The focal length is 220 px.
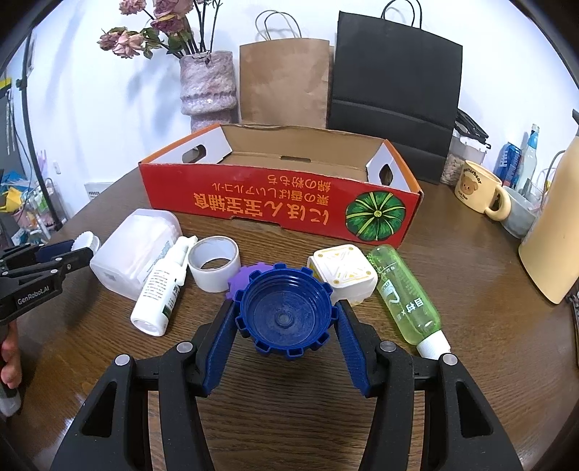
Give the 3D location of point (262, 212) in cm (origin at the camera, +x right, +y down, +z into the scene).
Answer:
(-2.5, -3.5, 22.9)

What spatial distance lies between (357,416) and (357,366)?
0.234 feet

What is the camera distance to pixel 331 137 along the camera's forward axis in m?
0.359

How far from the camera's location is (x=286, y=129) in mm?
368

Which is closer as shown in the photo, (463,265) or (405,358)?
(405,358)

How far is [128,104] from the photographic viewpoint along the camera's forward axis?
19.29 inches

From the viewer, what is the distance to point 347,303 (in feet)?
0.354

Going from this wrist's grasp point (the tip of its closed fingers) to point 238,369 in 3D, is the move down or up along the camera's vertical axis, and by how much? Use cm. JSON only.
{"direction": "down", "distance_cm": 4.5}

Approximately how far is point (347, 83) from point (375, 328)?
39.2 centimetres

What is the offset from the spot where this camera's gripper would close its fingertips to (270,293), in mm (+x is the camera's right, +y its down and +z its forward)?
(-10, -10, -9)

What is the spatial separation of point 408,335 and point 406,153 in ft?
1.210

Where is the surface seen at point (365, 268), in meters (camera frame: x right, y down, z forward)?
(0.058, 0.017, 0.155)

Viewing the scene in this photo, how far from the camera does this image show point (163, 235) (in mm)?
179

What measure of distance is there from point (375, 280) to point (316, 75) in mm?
417

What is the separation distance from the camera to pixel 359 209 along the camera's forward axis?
7.81 inches

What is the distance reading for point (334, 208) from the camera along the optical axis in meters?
0.205

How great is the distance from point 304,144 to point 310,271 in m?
0.323

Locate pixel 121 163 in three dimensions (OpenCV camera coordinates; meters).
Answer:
(-0.653, -0.323, 0.653)

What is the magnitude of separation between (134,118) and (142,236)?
0.670 meters

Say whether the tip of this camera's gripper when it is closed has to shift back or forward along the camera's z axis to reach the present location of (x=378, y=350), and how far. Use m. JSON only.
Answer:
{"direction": "back", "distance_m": 0.059}

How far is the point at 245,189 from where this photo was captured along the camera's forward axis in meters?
0.214

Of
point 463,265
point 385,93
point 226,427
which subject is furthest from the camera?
point 385,93

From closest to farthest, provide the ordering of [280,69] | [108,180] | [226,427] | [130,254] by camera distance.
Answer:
[226,427] < [130,254] < [280,69] < [108,180]

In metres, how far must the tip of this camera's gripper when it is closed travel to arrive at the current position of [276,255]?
0.086

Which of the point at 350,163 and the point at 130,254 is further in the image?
the point at 350,163

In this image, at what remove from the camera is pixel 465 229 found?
26.1cm

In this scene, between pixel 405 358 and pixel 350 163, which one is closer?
pixel 405 358
